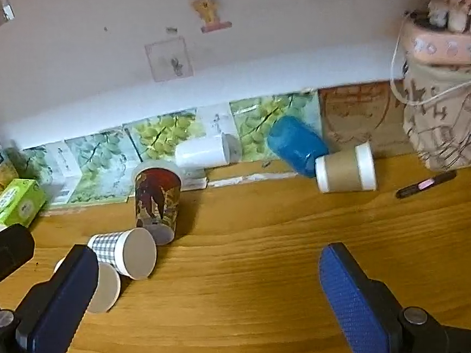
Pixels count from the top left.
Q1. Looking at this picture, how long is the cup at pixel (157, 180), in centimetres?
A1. 13.1 centimetres.

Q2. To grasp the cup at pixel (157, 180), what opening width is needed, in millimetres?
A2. 65 millimetres.

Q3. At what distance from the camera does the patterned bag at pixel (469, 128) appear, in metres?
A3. 0.387 metres.

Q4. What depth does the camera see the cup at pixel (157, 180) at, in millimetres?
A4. 504 millimetres.

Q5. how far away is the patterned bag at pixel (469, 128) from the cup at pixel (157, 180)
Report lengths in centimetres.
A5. 48.4 centimetres.

